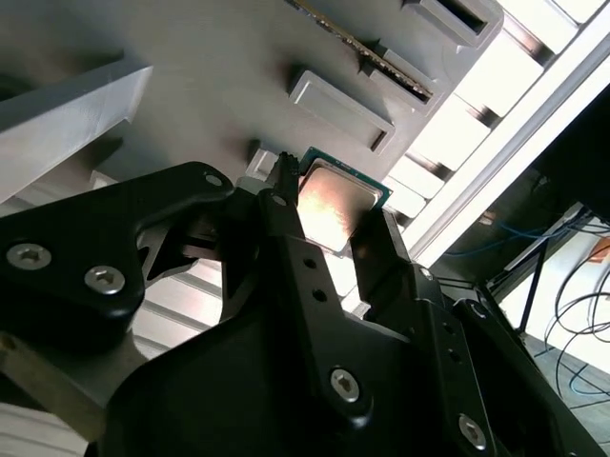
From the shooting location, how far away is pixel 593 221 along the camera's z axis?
106.2 cm

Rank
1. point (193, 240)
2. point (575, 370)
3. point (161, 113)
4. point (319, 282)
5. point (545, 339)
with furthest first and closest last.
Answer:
point (575, 370), point (545, 339), point (161, 113), point (193, 240), point (319, 282)

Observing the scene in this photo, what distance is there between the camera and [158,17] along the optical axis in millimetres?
182

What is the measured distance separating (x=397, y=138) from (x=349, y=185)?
8.7cm

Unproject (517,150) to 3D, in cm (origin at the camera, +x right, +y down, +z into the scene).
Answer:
(13.0, -4.6, 22.9)

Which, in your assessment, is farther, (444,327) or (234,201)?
(234,201)

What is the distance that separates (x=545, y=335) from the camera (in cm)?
136.4

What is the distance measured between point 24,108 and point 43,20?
104 millimetres

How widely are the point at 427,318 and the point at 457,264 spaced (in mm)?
1379

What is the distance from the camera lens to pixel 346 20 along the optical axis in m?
0.18

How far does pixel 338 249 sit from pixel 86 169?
0.535ft

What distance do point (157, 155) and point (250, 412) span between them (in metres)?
0.19

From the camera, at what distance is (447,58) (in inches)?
7.65

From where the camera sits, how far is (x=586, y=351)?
56.00 inches

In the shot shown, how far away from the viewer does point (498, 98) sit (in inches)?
8.36

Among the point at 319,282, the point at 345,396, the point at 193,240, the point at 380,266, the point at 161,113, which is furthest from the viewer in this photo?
the point at 161,113

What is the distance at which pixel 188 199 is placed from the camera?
0.10m

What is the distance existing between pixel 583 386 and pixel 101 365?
7.133 ft

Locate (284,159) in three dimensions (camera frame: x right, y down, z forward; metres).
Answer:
(-0.008, -0.025, 0.146)

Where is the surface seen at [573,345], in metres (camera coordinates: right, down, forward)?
(1.009, 0.450, 1.398)

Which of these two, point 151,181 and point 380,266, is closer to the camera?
point 151,181

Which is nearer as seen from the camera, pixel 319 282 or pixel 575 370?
pixel 319 282

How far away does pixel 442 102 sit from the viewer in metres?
0.21
